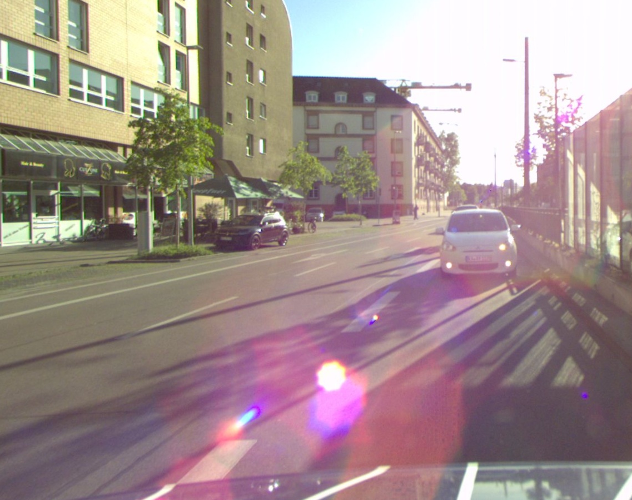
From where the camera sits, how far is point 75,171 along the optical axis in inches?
980

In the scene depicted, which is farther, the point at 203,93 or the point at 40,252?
the point at 203,93

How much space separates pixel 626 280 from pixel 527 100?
19.4m

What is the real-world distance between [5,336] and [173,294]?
11.2 feet

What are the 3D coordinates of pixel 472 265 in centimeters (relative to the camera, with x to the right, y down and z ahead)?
(316, 35, 984)

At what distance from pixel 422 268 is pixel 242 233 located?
1151cm

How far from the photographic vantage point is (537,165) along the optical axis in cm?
2816

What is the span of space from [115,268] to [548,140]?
602 inches

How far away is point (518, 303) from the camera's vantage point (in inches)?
314

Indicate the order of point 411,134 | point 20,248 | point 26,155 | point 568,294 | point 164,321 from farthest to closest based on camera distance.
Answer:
point 411,134 > point 20,248 > point 26,155 > point 164,321 > point 568,294

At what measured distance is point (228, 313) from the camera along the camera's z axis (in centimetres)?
958

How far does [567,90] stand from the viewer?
54.1ft

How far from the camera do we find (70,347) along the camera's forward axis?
26.8 feet

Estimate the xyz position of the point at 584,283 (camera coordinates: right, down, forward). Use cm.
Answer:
(445, 62, 765)

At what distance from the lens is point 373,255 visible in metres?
18.7

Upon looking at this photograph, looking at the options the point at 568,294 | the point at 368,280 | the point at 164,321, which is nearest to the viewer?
the point at 568,294

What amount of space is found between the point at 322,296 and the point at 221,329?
2700 millimetres

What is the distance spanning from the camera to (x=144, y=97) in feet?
99.2

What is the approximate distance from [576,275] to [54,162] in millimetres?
21880

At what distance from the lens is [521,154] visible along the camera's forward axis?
28665 mm

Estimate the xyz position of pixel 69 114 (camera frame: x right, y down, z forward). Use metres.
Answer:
(-9.81, -5.87, 25.53)

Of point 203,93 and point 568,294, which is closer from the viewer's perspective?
point 568,294
